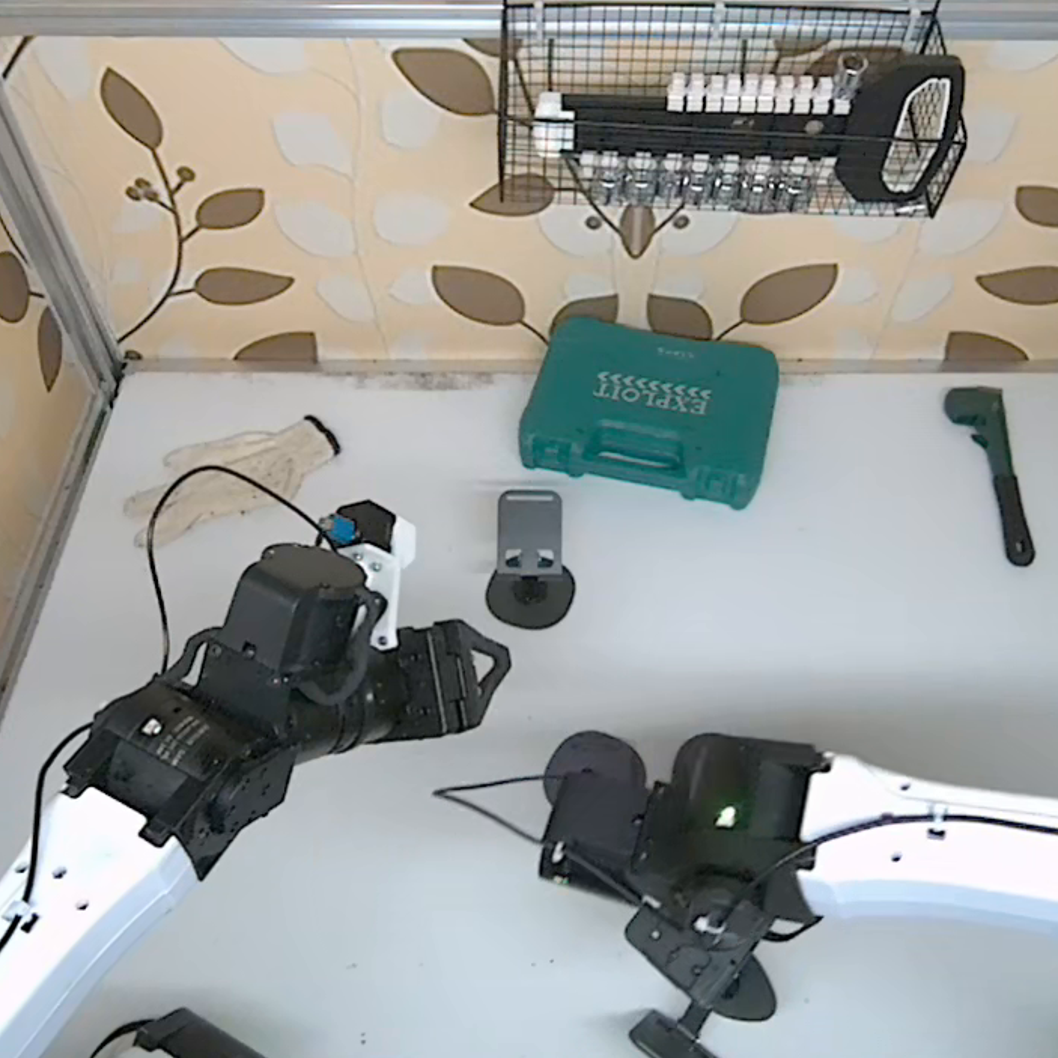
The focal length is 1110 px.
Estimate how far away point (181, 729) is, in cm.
52.1
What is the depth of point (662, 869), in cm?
56.2
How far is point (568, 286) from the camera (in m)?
1.184
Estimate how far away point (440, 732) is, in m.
0.647
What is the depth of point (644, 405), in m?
1.127
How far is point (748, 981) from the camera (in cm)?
77.2
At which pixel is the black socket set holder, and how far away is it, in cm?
(736, 139), 85.0 cm
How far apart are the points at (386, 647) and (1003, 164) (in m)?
0.767
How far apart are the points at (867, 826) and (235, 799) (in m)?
0.288
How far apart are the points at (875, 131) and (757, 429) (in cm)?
36.8
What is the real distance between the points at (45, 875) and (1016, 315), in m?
1.082
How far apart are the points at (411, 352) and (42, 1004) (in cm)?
87.2
